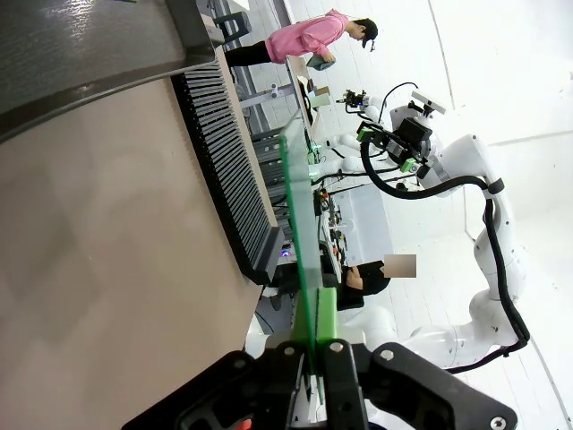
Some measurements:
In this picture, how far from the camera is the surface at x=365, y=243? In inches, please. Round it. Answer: ~103 in
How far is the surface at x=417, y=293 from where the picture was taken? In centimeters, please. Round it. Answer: ~391 cm
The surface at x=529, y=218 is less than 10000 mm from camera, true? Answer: yes
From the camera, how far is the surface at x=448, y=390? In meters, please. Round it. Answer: ~0.08 m
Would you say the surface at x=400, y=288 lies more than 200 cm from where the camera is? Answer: yes
